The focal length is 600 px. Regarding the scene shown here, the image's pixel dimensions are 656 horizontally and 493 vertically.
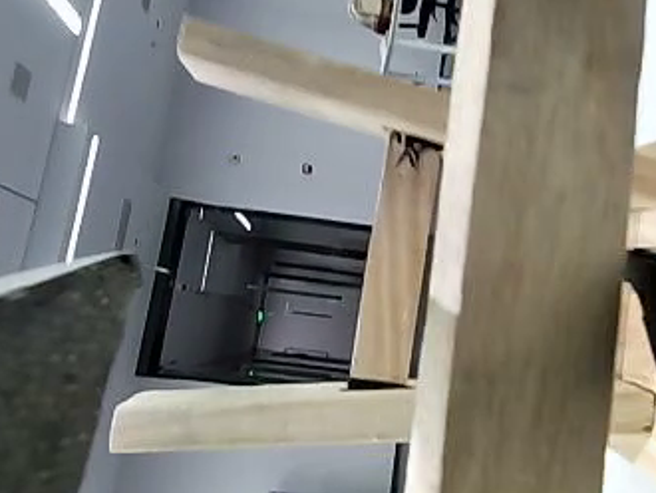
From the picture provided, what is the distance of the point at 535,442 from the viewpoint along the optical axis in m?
0.074

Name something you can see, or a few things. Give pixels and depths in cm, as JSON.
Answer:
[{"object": "wooden bar", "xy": [515, 253], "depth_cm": 7.5}]

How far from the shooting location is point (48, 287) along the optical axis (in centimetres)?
7.7

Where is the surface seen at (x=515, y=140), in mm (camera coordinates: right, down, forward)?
(25, -14, 77)

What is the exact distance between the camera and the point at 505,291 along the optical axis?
75 mm

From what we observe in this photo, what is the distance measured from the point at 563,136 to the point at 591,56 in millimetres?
12

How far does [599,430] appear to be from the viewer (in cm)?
7.6

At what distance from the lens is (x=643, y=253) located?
80mm

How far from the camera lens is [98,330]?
0.088 metres

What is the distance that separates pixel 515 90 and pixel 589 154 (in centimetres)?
1.4

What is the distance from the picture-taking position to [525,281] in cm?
7.5

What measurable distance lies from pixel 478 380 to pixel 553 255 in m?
0.019

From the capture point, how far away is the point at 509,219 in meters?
0.076

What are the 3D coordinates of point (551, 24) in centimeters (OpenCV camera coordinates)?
(3.0, -3.0, 7.8)

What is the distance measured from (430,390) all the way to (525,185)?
3.0 centimetres
